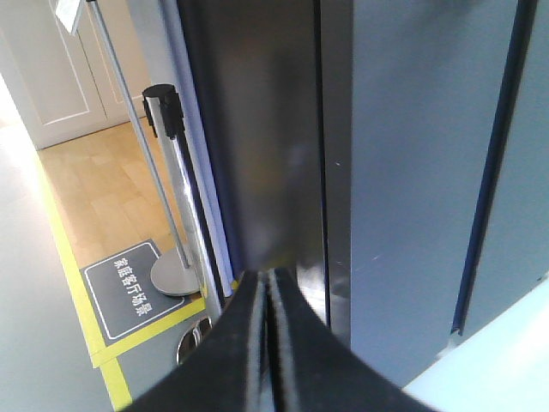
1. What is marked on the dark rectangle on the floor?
It has white Chinese characters inside a thin white border.
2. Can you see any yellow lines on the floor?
Yes, there are yellow lines on the floor at the left.
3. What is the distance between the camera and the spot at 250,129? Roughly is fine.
36 in
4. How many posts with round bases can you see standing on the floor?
You can see two posts with round bases.
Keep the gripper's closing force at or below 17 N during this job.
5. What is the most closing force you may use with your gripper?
17 N
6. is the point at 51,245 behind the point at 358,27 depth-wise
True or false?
True
